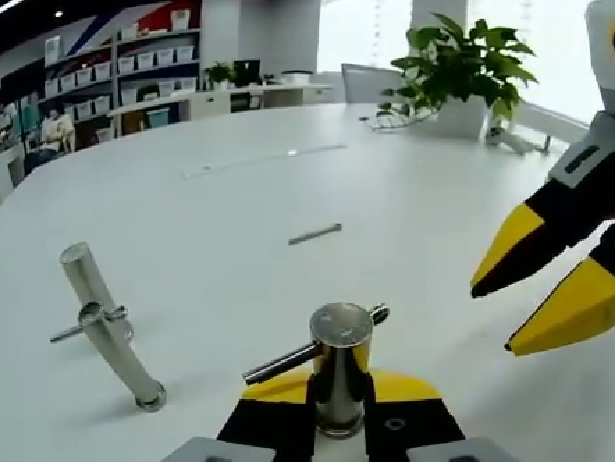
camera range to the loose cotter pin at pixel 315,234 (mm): 255
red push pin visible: 0
